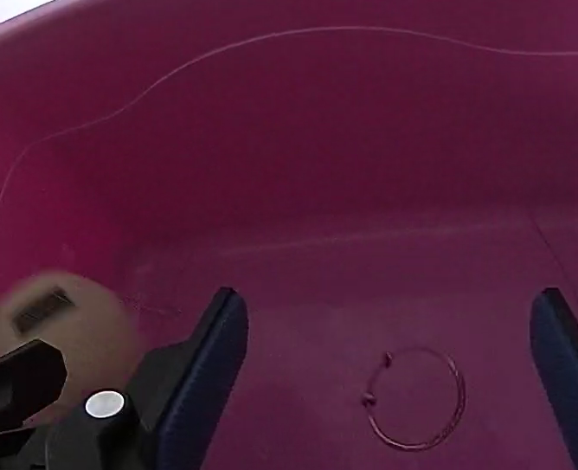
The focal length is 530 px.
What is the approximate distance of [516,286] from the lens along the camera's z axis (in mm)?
261

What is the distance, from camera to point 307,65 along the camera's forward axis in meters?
0.201

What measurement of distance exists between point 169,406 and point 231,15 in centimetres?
14.7

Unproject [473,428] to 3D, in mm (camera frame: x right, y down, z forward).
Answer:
(88, 100, 243)

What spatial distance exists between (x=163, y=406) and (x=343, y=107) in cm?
16.4

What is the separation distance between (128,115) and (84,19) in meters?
0.054

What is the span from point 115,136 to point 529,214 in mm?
219

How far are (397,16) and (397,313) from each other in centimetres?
15.9

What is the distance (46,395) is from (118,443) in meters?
0.067

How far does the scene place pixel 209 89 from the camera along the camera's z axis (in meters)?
0.217

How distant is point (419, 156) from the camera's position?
242 mm

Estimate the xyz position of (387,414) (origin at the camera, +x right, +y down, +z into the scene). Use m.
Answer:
(0.047, 0.093, 0.260)

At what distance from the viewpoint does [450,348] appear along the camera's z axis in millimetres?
262

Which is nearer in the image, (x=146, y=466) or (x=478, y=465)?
(x=146, y=466)

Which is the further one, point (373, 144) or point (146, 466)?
point (373, 144)

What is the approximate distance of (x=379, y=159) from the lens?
0.811ft

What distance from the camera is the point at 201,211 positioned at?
0.984 ft

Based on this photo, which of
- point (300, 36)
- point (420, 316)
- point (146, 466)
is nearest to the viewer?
point (146, 466)

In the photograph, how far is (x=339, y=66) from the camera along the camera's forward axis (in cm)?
19.9

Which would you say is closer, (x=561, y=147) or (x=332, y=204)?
(x=561, y=147)

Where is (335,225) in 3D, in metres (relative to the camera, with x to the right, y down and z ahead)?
(0.026, -0.005, 0.299)

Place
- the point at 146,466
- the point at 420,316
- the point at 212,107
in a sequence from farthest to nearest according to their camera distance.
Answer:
the point at 420,316
the point at 212,107
the point at 146,466

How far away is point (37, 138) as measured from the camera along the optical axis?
0.813ft
